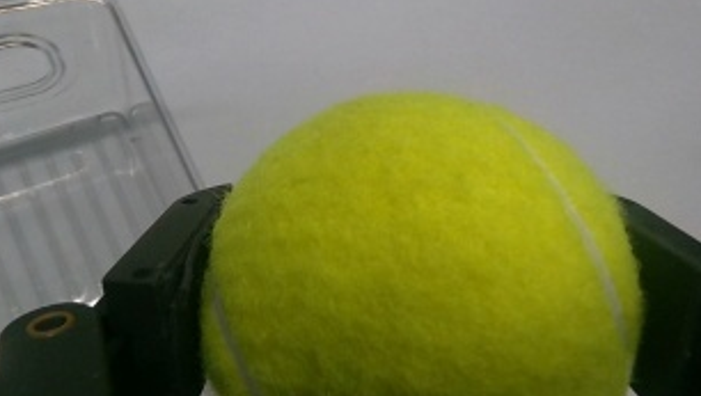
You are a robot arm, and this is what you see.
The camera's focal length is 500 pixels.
Operator: point (363, 326) further from lens than point (182, 284)
Robot: No.
Operator: Is point (388, 204) nearer the camera than point (367, 30), or is it the reverse?
Robot: Point (388, 204) is in front.
Operator: What's the distance from my viewpoint to point (411, 90)?
Robot: Somewhere near 27.9 cm.
Operator: Please estimate how far point (367, 30) lies from point (363, 326).
Robot: Best guess: 25.7 cm.
